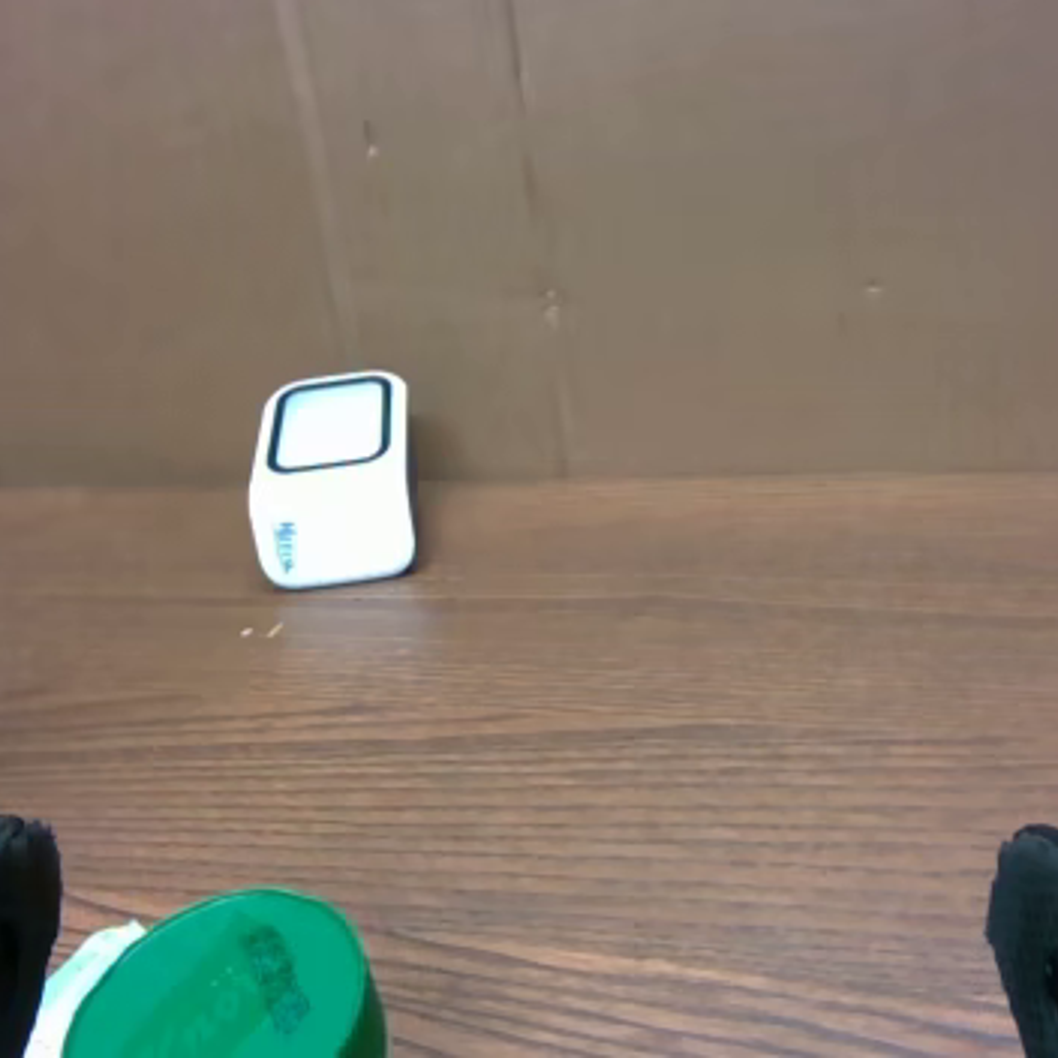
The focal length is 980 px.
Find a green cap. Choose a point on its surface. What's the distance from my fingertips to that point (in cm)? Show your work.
Where the fingertips would meet: at (527, 871), depth ≈ 9.5 cm
Green cap: at (241, 981), depth ≈ 21.6 cm
Forward = object depth - fingertip depth = 21.6 - 9.5 = 12.1 cm
Right of the fingertips ≈ -6.4 cm
Down from the fingertips ≈ 7.0 cm
Total distance = sqrt(forward^2 + right^2 + down^2) = sqrt(12.1^2 + (-6.4)^2 + 7.0^2) = 15.4 cm
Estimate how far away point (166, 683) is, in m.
0.487
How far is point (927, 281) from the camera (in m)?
0.544
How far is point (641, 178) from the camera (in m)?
0.560
